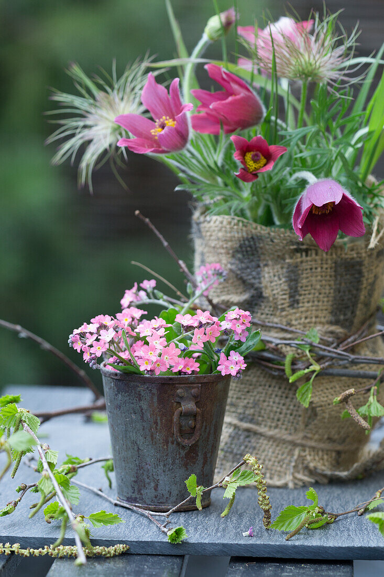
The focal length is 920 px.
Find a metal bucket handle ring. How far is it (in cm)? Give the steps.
Position in the image: (177, 427)
Endpoints: (181, 407), (188, 446)
Span in pixels = sqrt((188 - 181)^2 + (446 - 407)^2) = 40 px
Physical span ≈ 2.3 cm
Depth = focal length * physical span / span in pixels = 920 * 2.3 / 40 = 52.9 cm
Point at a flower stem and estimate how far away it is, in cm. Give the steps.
Position in the image: (192, 65)
Endpoints: (184, 101), (205, 33)
Span in pixels = sqrt((205 - 184)^2 + (101 - 33)^2) = 71 px
Physical span ≈ 4.8 cm
Depth = focal length * physical span / span in pixels = 920 * 4.8 / 71 = 62.2 cm
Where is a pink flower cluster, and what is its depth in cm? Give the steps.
Position in the image: (164, 336)
Endpoints: (68, 341), (248, 333)
Span in pixels = sqrt((248 - 68)^2 + (341 - 333)^2) = 180 px
Physical span ≈ 10.3 cm
Depth = focal length * physical span / span in pixels = 920 * 10.3 / 180 = 52.6 cm
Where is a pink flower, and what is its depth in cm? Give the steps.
Position in the image: (163, 123)
Endpoints: (141, 153), (178, 78)
Span in pixels = sqrt((178 - 141)^2 + (153 - 78)^2) = 84 px
Physical span ≈ 5.2 cm
Depth = focal length * physical span / span in pixels = 920 * 5.2 / 84 = 57.0 cm
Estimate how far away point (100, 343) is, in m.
0.515
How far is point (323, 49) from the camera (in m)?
0.566
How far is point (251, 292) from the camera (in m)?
0.604
